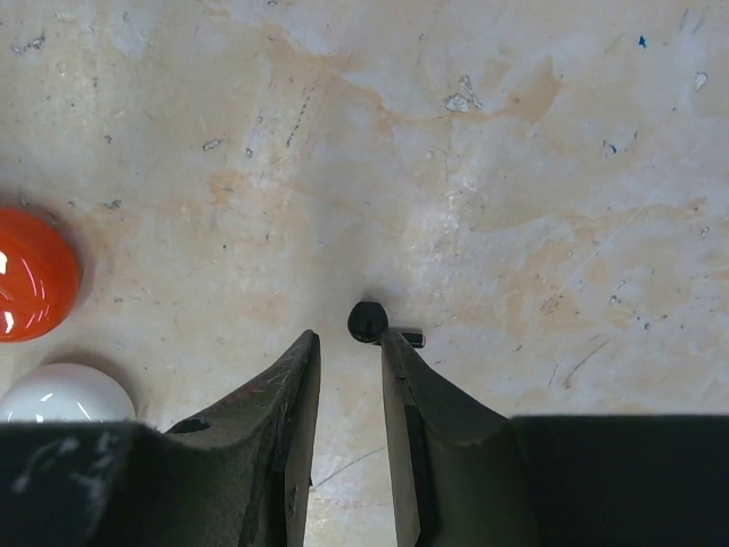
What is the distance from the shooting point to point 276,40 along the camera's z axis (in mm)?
143

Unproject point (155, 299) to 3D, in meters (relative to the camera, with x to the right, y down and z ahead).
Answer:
(-0.081, 0.008, 0.173)

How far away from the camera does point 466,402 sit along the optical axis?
0.09m

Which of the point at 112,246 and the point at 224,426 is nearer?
the point at 224,426

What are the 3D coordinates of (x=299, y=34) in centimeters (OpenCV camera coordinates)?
(-2.1, -7.8, 14.3)

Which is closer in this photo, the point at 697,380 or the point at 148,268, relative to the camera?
the point at 148,268

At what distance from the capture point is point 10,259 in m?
0.14

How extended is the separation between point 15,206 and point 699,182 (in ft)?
0.82

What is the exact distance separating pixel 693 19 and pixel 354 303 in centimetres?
15.0

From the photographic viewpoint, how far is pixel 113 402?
0.17 metres

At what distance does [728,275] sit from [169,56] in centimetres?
22.5

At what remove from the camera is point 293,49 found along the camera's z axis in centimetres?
14.4

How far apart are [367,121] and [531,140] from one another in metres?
0.06

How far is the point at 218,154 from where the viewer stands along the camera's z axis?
155mm

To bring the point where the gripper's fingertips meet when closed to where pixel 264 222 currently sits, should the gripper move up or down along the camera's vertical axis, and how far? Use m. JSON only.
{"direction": "up", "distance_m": 0.040}

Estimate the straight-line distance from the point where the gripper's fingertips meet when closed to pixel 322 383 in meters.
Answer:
0.05

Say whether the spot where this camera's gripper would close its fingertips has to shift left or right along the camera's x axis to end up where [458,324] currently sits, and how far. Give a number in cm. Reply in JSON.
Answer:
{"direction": "right", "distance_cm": 4.2}

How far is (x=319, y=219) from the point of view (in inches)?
6.47

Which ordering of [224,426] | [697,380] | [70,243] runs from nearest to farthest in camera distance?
[224,426], [70,243], [697,380]

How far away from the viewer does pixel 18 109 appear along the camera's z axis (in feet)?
0.48

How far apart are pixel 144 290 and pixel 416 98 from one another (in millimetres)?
123

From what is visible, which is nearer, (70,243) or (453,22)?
(453,22)

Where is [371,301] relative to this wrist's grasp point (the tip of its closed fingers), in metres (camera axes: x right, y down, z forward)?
(0.007, -0.011, 0.027)

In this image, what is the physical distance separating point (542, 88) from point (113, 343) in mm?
188

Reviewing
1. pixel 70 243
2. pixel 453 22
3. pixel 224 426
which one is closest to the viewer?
pixel 224 426

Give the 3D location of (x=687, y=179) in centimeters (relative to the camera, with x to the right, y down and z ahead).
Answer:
(12.0, -3.6, 16.4)

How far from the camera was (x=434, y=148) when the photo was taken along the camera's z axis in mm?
157
